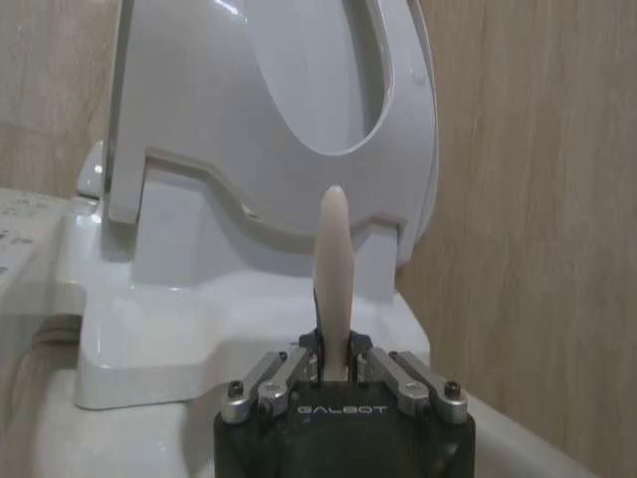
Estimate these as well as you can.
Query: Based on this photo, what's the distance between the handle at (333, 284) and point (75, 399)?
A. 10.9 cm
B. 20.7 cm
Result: B
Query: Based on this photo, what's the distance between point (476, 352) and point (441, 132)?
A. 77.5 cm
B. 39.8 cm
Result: B
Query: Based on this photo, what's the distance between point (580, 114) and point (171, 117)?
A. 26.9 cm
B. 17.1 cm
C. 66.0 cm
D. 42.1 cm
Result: C
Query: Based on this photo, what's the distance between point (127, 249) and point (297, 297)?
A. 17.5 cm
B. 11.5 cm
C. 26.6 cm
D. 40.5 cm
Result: A
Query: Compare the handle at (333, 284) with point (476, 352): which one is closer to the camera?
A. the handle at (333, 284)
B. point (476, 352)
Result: A
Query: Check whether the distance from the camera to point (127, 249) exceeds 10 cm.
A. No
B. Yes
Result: B
